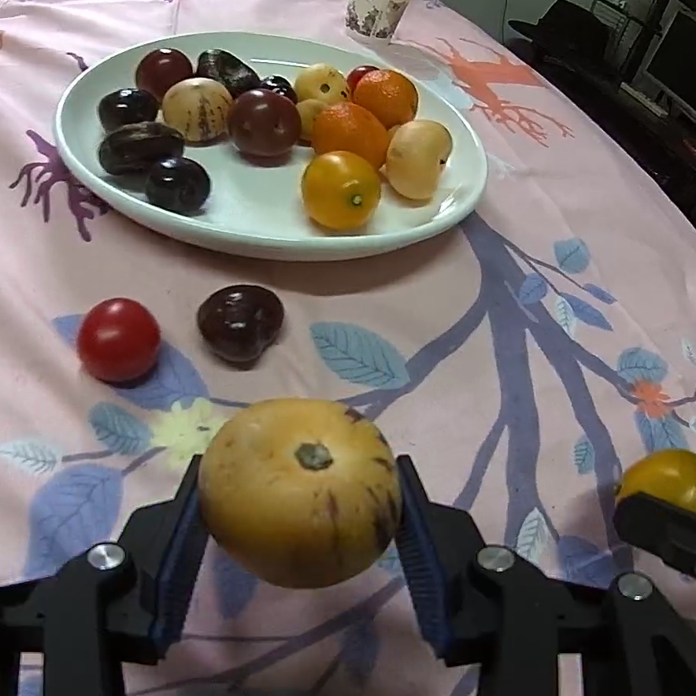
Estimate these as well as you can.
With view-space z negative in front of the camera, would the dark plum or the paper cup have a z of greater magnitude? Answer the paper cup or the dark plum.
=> the paper cup
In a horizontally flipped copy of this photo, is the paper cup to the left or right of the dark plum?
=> left
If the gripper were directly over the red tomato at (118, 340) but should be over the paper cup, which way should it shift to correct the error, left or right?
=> right
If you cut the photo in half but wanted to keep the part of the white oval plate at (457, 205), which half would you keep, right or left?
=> right
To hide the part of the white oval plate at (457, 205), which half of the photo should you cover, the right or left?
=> right
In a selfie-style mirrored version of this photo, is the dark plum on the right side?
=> yes
